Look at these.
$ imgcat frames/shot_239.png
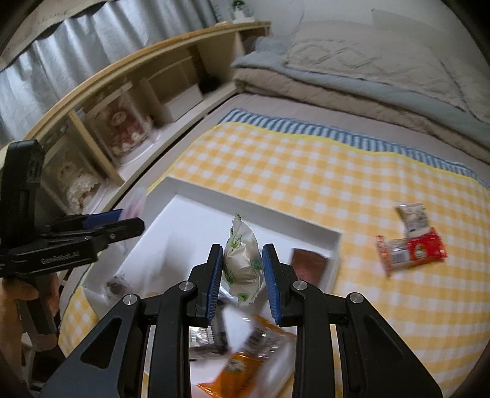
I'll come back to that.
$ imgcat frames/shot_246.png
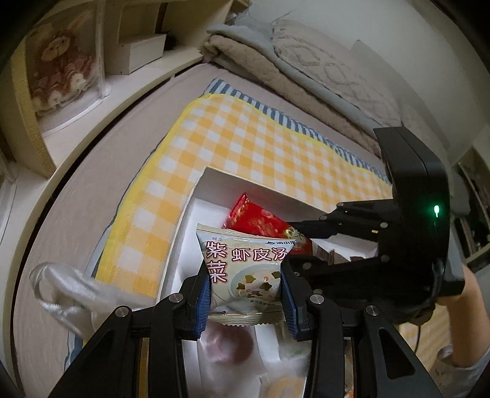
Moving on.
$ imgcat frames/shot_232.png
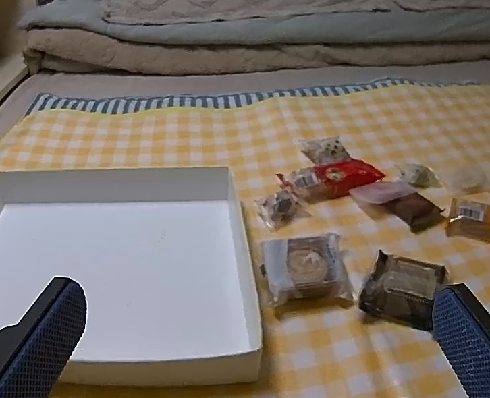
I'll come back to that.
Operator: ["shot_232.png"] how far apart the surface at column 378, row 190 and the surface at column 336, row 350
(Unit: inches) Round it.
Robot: about 9 inches
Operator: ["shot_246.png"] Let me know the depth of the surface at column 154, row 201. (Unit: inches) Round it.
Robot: about 7 inches
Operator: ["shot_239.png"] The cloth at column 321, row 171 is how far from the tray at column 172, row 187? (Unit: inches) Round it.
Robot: about 11 inches
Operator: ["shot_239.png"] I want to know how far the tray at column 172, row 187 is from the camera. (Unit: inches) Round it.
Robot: about 13 inches
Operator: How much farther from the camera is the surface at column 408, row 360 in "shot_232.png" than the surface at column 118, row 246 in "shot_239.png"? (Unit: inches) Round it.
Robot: 3 inches
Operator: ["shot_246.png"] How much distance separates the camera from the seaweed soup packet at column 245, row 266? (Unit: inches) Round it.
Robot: about 4 inches
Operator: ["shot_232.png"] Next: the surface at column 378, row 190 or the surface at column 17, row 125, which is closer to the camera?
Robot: the surface at column 378, row 190
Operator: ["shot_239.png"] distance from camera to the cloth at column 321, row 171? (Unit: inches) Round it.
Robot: about 13 inches
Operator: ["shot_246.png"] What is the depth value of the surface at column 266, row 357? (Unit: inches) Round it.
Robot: about 6 inches
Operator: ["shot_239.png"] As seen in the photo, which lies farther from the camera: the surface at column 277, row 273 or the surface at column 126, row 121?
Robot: the surface at column 126, row 121
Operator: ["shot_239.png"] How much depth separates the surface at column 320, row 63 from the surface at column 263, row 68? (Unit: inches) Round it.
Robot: about 3 inches
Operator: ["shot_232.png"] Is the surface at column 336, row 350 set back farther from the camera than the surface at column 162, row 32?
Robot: no
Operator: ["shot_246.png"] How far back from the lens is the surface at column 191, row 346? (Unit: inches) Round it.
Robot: about 5 inches
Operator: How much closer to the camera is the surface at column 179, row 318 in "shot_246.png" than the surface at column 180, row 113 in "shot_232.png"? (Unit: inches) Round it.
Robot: 26 inches
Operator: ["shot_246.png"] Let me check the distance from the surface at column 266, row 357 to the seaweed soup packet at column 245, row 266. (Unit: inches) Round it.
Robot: about 5 inches
